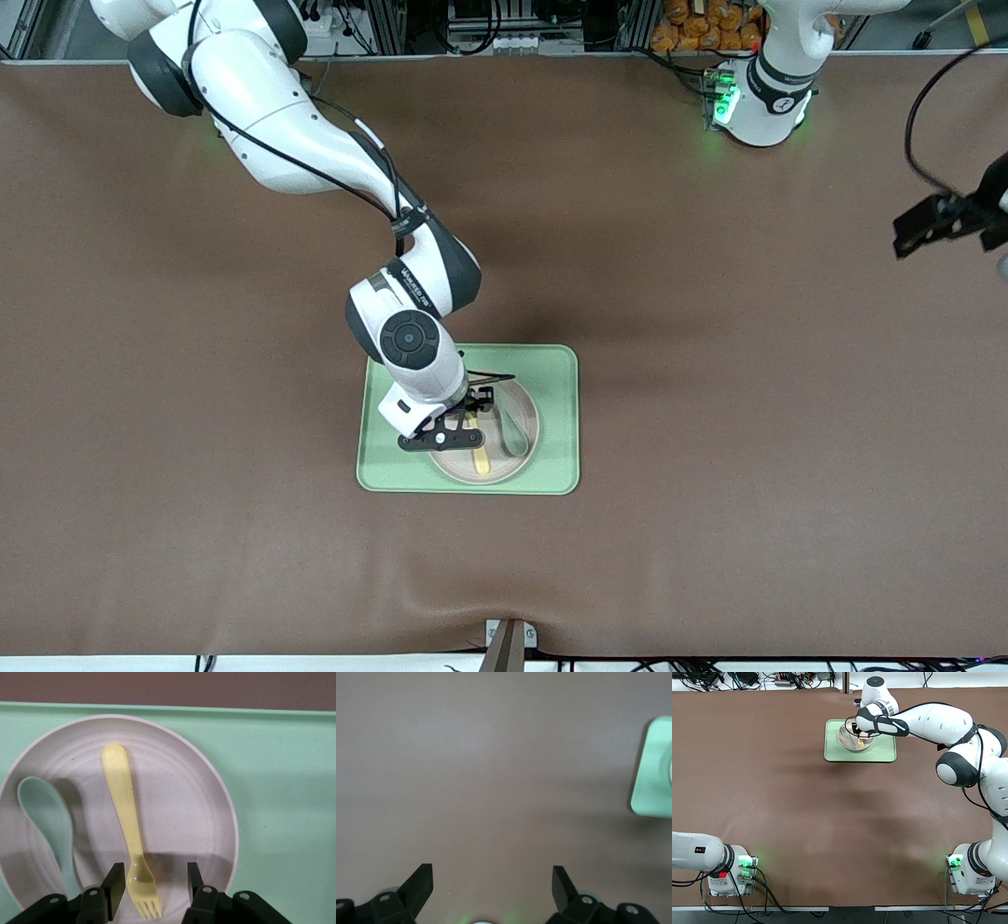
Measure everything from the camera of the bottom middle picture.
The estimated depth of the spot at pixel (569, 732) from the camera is 0.559 meters.
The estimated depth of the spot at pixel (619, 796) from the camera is 0.587 meters.
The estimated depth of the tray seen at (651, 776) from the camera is 0.569 meters.
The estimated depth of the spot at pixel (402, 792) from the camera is 0.616 meters.
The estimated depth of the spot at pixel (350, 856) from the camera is 0.667 meters.
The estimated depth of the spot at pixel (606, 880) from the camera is 0.639 meters.
